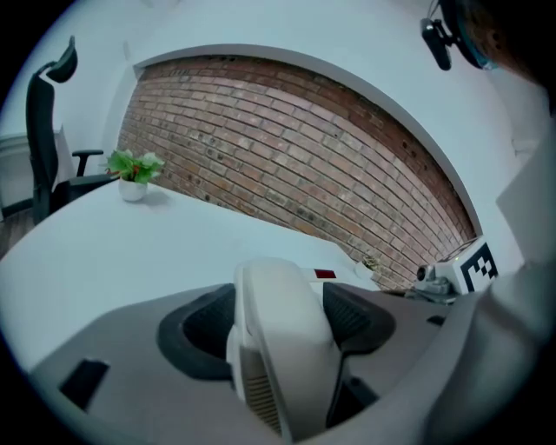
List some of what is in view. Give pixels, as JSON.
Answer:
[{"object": "handset", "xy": [278, 331]}]

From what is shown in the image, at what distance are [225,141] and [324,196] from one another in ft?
1.867

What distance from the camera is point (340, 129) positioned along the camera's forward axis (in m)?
0.496

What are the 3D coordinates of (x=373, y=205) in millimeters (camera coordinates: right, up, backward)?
(463, 77, -562)

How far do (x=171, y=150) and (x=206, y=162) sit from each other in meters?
0.314

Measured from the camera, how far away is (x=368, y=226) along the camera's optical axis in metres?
0.591

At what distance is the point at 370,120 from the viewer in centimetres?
45.5

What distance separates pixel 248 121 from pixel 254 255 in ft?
2.080

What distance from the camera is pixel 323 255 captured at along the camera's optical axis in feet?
1.272

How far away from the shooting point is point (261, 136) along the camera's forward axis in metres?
0.556

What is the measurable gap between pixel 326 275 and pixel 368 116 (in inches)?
28.28

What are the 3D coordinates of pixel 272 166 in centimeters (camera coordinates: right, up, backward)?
(-3.1, 25.7, -58.8)

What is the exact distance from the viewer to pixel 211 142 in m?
0.592

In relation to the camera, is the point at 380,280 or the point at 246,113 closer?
the point at 246,113

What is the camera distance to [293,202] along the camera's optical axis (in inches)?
24.36

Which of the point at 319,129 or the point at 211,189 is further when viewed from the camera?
the point at 211,189

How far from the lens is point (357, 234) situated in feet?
2.002

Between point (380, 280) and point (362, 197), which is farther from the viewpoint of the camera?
point (380, 280)
